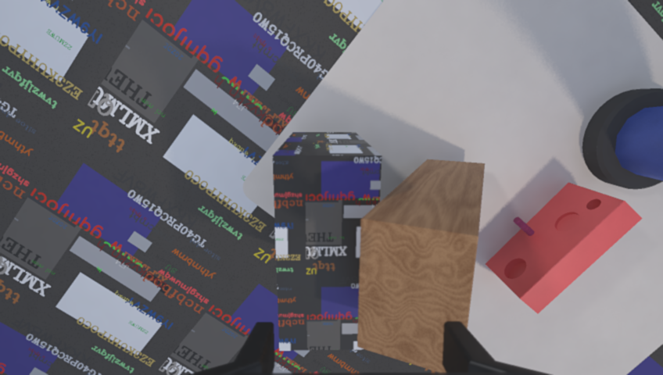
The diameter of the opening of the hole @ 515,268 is 2 cm.
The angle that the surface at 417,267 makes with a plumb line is 64 deg.
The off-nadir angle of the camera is 14 deg.
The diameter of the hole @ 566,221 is 2 cm.
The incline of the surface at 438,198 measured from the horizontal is 90 deg.
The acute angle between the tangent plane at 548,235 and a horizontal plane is 90 deg.
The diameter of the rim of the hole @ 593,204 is 1 cm.
